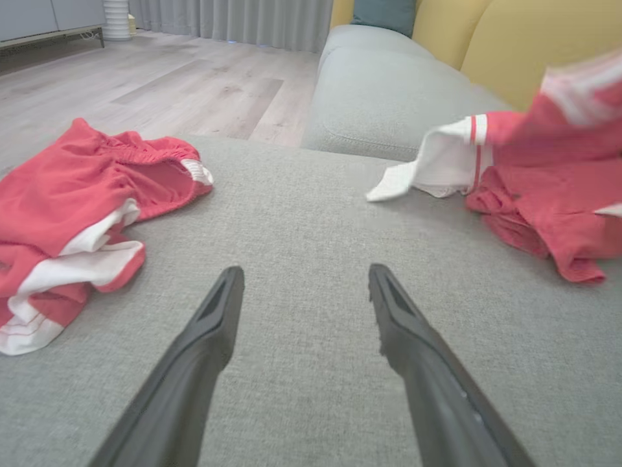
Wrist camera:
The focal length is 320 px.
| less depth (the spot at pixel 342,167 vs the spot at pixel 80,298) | spot at pixel 80,298 |
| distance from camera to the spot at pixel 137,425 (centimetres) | 5 |
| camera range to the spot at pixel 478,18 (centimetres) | 138 |
